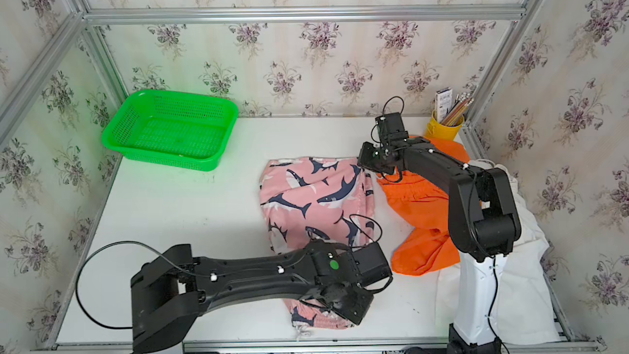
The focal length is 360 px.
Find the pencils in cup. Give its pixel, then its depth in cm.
(449, 109), 108.6 cm
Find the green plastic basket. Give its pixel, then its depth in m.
(181, 130), 1.187 m
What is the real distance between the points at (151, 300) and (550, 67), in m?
1.06
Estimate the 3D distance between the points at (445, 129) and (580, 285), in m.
0.51
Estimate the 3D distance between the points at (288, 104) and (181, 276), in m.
0.83
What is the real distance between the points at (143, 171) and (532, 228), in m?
1.10
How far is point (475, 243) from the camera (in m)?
0.56
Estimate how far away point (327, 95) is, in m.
1.21
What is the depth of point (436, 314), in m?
0.81
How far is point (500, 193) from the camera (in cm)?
57.6
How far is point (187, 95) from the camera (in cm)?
118.5
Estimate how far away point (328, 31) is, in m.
1.05
